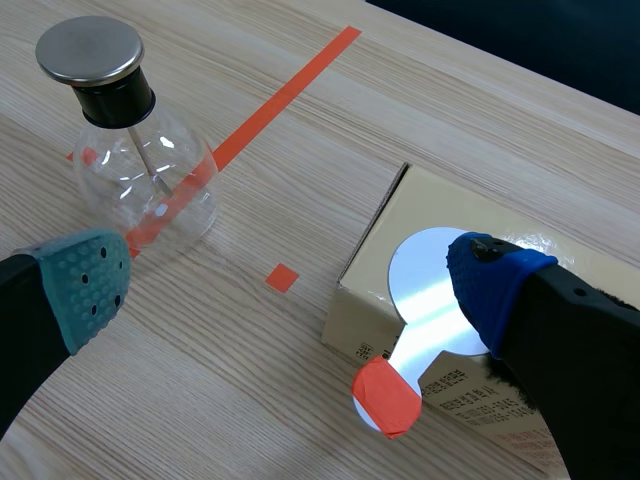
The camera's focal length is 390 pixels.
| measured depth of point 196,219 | 29 centimeters |
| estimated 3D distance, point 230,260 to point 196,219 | 4 centimeters |
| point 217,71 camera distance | 42 centimeters |
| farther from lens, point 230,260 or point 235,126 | point 235,126 |
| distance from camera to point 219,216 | 33 centimeters |
